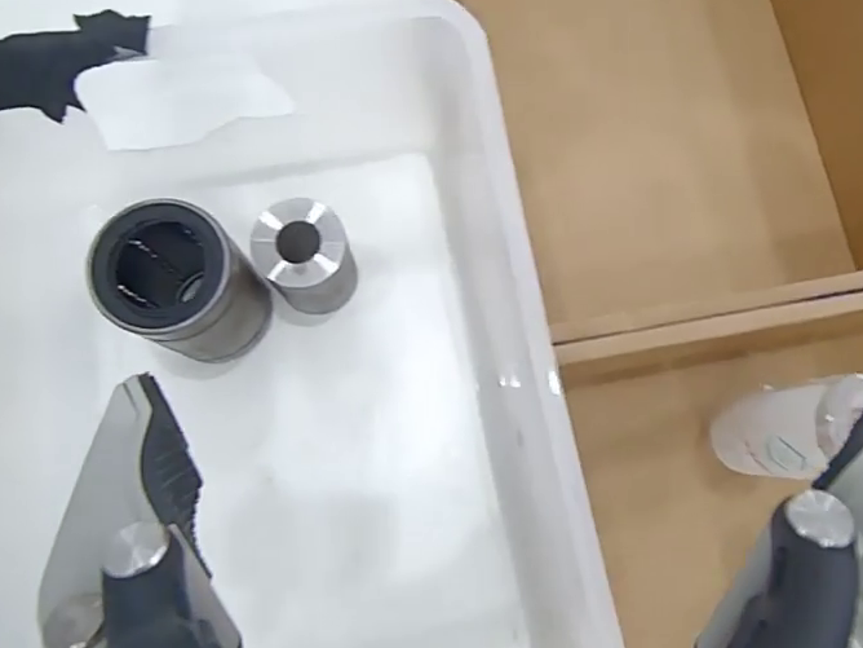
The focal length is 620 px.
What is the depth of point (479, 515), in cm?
28.7
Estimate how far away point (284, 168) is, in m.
0.30
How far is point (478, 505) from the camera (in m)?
0.29
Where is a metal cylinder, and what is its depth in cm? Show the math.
Pixel: (167, 273)
Opposite edges: (94, 240), (271, 315)
Size in the image = √((271 − 94)² + (315 − 240)²) = 192 px
True size ≈ 7.3 cm
Distance from the camera = focal length × true size ÷ size in the image = 620 × 7.3 ÷ 192 = 23.6 cm
